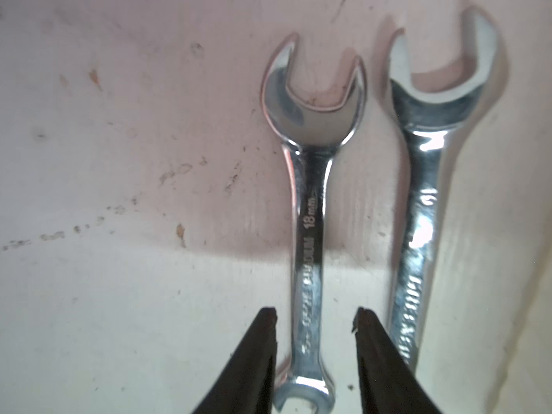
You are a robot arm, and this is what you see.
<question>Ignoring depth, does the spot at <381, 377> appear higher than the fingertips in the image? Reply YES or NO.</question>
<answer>NO</answer>
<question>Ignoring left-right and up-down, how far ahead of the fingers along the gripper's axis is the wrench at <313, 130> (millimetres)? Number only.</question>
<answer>29</answer>
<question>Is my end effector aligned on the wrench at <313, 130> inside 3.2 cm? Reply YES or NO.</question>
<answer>NO</answer>
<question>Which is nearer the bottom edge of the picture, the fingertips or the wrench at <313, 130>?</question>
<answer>the fingertips</answer>
